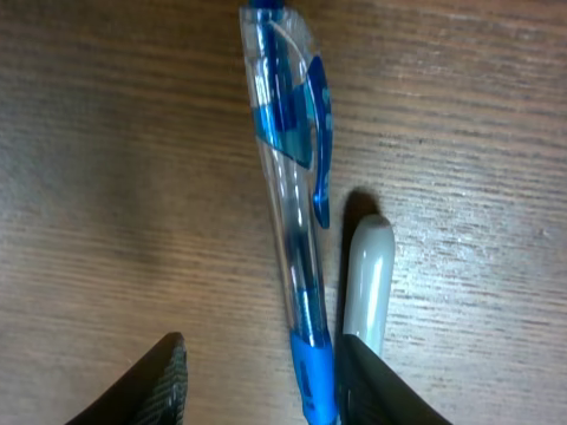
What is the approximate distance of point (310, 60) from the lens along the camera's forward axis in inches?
2.92

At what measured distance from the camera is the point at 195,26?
7.6 cm

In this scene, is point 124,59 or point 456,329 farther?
point 456,329

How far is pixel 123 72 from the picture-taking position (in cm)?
8.0

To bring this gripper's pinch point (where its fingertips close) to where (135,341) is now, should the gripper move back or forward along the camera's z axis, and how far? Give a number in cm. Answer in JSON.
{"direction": "forward", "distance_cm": 2.4}

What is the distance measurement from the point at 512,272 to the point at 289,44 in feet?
0.278

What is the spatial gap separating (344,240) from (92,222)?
0.217 ft

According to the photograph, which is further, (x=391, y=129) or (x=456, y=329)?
(x=456, y=329)

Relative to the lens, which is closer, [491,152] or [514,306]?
[491,152]

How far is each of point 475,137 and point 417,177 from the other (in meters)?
0.015

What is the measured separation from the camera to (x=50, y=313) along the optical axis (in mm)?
113

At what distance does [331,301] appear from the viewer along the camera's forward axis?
111 mm

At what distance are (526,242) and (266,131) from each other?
7.4 centimetres

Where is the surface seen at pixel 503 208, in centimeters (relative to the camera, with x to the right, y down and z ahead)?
(5.4, -0.1, 9.7)

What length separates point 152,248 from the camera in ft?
0.335

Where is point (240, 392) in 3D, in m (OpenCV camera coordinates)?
(-0.015, 0.062, 0.131)

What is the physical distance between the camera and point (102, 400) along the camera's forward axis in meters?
0.060

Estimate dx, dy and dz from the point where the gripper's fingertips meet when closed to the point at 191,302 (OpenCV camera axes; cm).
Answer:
(-2.1, -0.8, 1.6)

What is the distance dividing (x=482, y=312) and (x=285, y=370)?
0.062 m

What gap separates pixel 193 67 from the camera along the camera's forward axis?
0.080 m

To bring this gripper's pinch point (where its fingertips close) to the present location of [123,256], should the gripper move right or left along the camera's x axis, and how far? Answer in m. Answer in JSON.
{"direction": "left", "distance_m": 0.039}

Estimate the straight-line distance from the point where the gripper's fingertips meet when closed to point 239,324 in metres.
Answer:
0.022

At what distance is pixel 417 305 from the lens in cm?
11.2

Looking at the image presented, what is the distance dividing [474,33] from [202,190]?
67 millimetres

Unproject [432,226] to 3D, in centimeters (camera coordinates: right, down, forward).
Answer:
(3.8, 0.3, 9.9)
